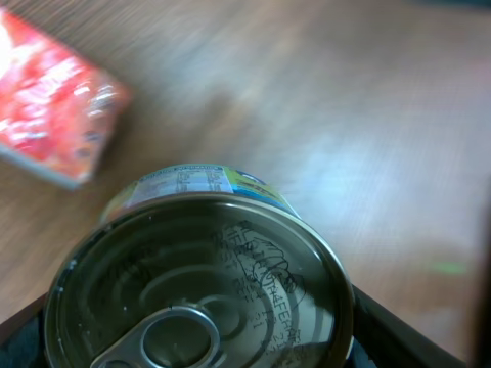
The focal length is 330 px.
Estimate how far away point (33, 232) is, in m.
0.154
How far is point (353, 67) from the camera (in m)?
0.299
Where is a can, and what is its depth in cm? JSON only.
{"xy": [203, 284], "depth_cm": 7.4}
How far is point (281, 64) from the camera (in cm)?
25.1
